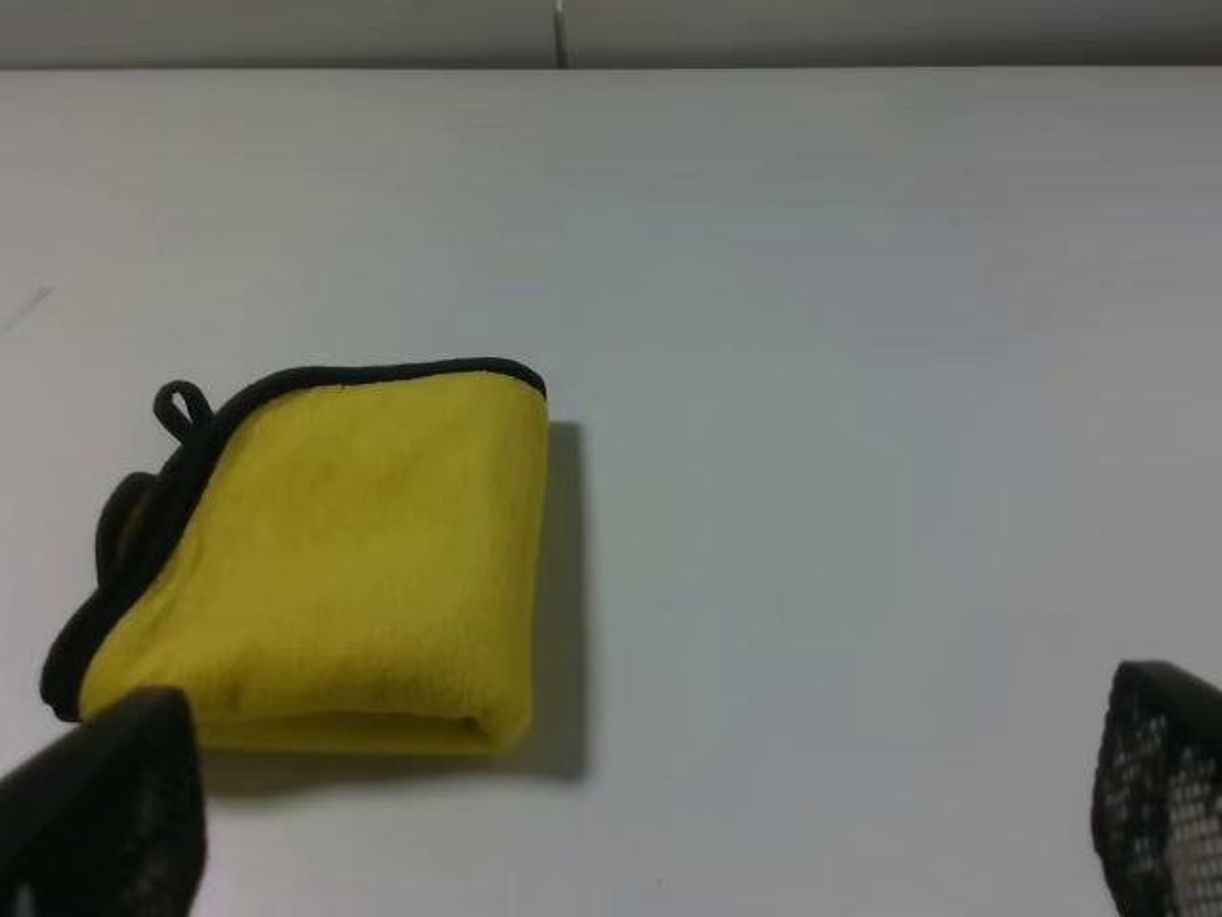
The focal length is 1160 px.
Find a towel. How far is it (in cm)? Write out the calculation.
Pixel: (344, 554)
Edges: (98, 551), (539, 558)
Span in the image = √((539 − 98)² + (558 − 551)²) = 441 px
True span ≈ 15.5 cm
Distance from the camera = focal length × true span ÷ span in the image = 1160 × 15.5 ÷ 441 = 40.8 cm
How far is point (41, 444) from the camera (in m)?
0.490
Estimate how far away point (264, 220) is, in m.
0.578
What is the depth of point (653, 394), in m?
0.497
